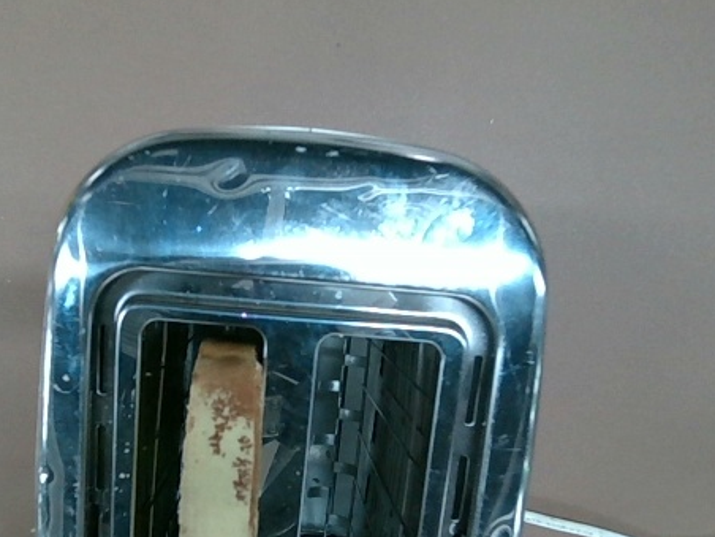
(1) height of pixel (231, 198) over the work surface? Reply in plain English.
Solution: Pixel (231, 198) is 18.2cm above the work surface.
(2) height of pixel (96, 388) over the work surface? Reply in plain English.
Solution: Relative to the work surface, the height of pixel (96, 388) is 18.1cm.
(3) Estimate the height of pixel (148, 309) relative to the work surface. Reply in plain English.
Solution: Relative to the work surface, the height of pixel (148, 309) is 18.2cm.
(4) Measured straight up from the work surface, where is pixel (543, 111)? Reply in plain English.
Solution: Measured up from the work surface, pixel (543, 111) is at 0.0cm.
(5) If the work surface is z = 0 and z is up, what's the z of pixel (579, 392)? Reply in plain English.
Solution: Relative to the work surface, the height of pixel (579, 392) is 0.0cm.
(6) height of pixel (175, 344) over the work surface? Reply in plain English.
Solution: Relative to the work surface, the height of pixel (175, 344) is 16.3cm.
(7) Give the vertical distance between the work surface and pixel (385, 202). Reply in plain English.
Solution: Relative to the work surface, the height of pixel (385, 202) is 18.0cm.
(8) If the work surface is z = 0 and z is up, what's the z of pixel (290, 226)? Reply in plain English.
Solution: Measured up from the work surface, pixel (290, 226) is at 18.3cm.
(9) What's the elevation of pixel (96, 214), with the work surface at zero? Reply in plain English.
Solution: Pixel (96, 214) is 18.2cm above the work surface.
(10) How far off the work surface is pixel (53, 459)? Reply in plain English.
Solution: Measured up from the work surface, pixel (53, 459) is at 18.1cm.
